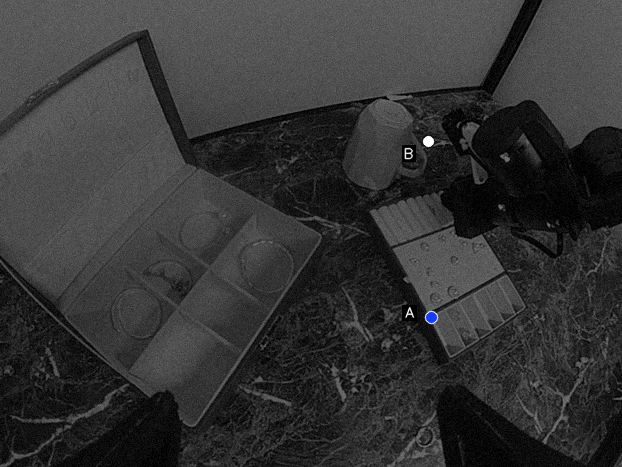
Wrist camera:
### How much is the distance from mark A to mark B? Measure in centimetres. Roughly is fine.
33 cm.

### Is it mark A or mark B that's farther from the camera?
Mark B.

